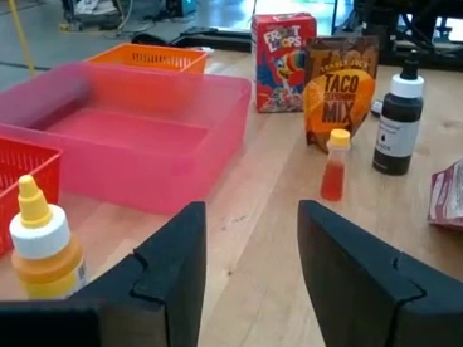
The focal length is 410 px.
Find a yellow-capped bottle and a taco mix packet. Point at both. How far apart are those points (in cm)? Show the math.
Yellow-capped bottle: pixel (48, 252), depth ~ 19.8 cm
Taco mix packet: pixel (341, 58), depth ~ 40.9 cm
Gap across the image ~ 25.2 cm
Depth gap = 40.9 - 19.8 = 21.1 cm
Distance = sqrt(gap across the image**2 + depth gap**2) = sqrt(25.2**2 + 21.1**2) = 32.9 cm
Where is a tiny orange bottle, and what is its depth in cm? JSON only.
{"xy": [339, 141], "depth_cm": 34.1}
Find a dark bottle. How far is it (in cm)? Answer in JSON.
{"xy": [403, 103], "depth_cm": 36.5}
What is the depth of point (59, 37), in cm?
421.2
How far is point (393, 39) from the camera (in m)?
0.695
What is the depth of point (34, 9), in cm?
526.3
